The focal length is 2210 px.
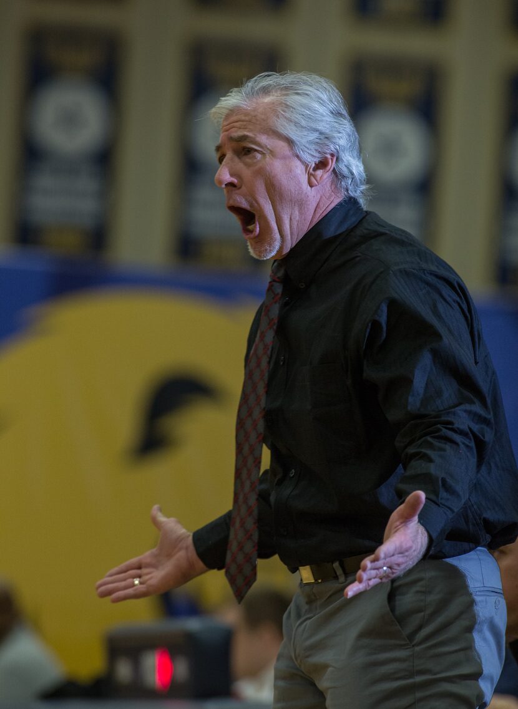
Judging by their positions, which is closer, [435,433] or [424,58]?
[435,433]

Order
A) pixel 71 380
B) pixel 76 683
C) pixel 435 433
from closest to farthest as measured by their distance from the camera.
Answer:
pixel 435 433
pixel 76 683
pixel 71 380

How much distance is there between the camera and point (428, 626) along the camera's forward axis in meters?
3.40

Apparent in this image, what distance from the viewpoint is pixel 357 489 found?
3535 millimetres

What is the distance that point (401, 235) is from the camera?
3857 millimetres

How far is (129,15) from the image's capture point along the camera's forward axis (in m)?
19.3

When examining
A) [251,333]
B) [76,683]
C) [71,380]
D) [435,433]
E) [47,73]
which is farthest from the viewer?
[47,73]

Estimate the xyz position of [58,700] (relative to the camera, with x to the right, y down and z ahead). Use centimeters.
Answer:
(-81, 141, 900)

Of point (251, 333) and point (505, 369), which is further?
point (505, 369)

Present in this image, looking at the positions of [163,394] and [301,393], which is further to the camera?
[163,394]

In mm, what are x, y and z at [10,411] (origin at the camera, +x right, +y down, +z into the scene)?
(-1227, 281, 10937)

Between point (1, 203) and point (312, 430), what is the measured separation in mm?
15153

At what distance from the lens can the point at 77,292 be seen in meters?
11.2

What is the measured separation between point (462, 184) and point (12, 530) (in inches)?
373

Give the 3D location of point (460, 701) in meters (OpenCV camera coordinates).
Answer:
(0.30, 0.52, 3.33)

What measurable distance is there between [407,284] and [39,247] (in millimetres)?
15262

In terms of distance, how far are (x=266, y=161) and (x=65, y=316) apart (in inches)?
285

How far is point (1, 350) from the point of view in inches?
433

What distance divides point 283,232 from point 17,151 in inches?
588

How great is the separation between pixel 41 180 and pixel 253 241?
14738 mm

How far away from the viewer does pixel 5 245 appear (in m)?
18.5

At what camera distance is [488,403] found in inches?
138

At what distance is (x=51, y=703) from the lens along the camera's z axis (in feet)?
26.5
